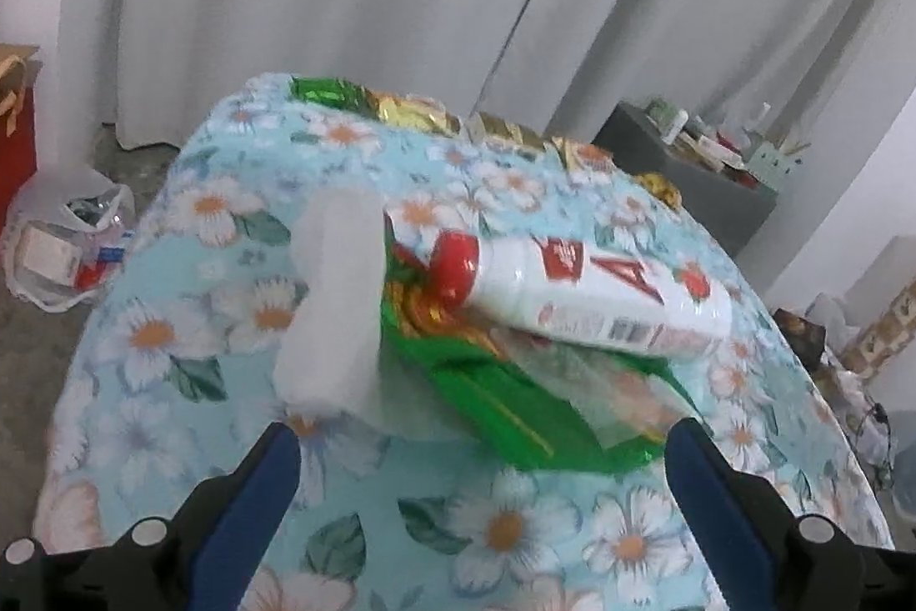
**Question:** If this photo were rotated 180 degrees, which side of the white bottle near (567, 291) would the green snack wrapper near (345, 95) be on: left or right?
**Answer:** right

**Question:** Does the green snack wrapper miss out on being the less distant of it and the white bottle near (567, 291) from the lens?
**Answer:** yes

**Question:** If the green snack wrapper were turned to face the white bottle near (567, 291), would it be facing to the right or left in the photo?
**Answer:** right

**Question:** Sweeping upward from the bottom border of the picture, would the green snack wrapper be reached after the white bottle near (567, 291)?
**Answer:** yes

